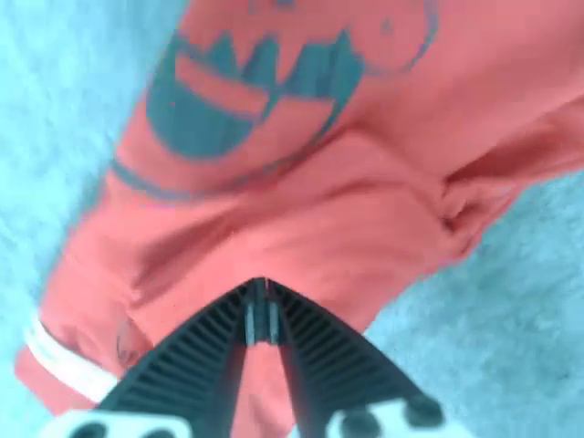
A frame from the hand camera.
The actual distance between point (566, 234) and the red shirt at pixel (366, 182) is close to 8.7cm.
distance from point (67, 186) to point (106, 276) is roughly 4.0cm
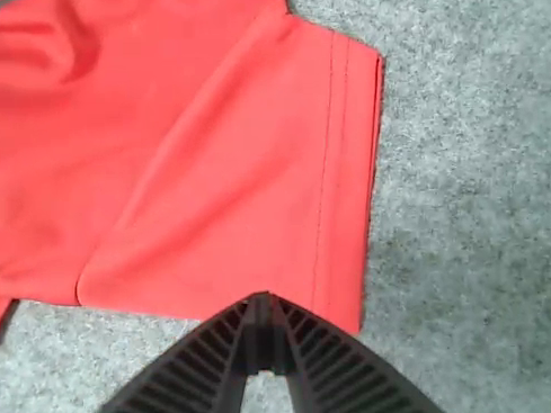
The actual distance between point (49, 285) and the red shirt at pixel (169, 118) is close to 7.6cm.
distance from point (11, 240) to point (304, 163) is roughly 11.2cm
